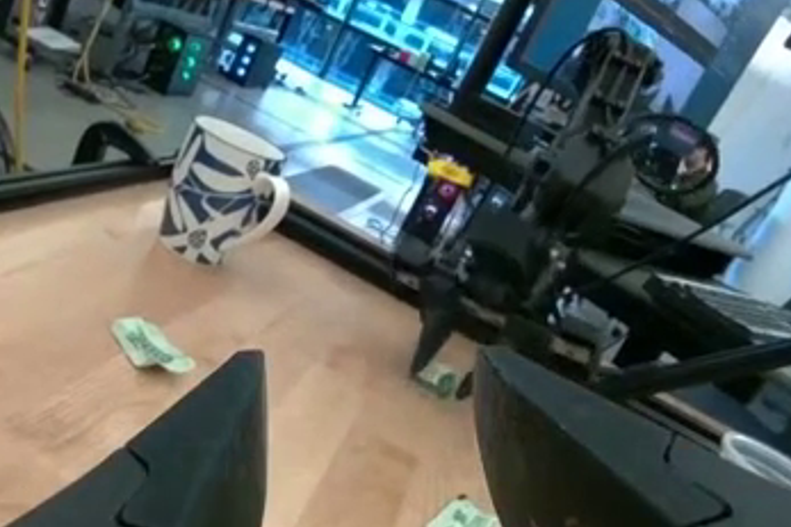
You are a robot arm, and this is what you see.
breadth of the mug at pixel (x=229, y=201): 95 millimetres
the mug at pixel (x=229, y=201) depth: 600 millimetres
